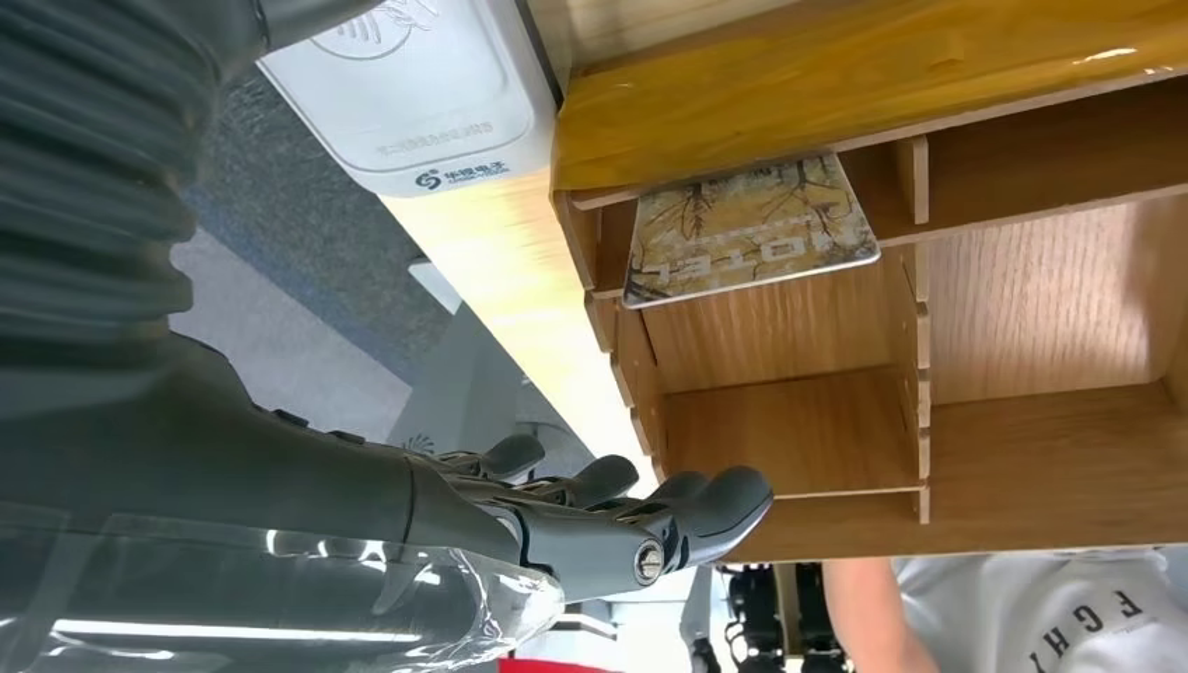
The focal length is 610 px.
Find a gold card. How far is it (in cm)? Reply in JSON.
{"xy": [769, 225], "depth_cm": 13.8}
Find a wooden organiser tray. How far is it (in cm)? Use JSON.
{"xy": [893, 449], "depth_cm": 22.5}
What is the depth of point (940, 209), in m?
0.164
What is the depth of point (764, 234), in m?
0.135
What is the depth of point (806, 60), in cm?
17.0
